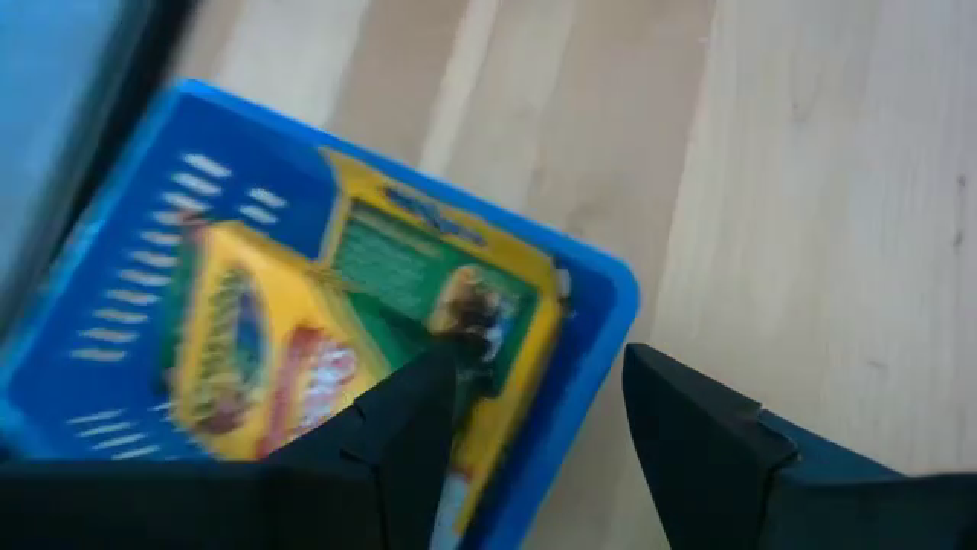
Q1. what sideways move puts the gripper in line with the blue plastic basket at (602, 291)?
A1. It's 1.3 centimetres to the right.

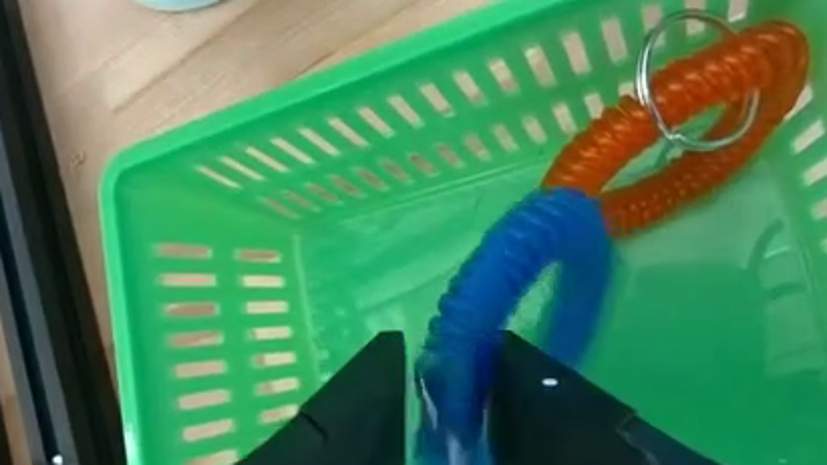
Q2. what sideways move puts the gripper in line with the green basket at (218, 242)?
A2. It's 5.2 centimetres to the left.

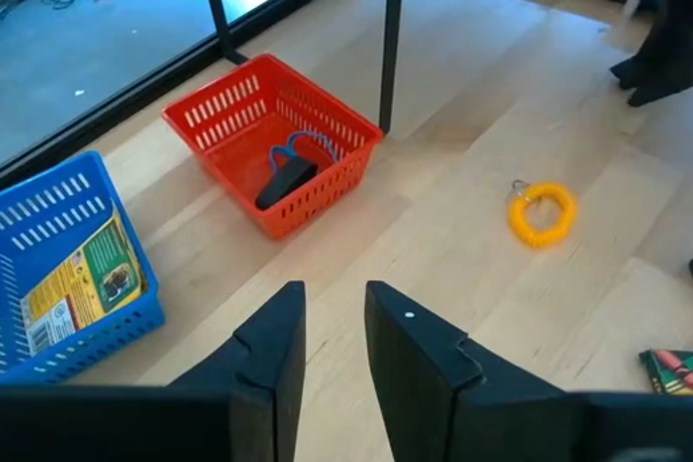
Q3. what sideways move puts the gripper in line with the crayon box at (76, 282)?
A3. It's 16.1 centimetres to the left.

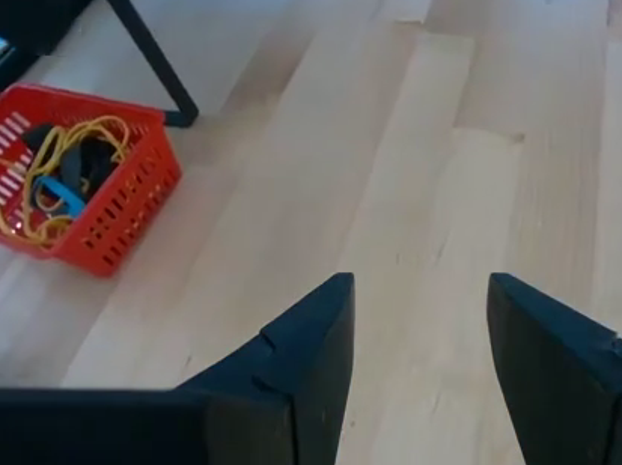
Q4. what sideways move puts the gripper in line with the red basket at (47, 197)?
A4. It's 23.7 centimetres to the left.

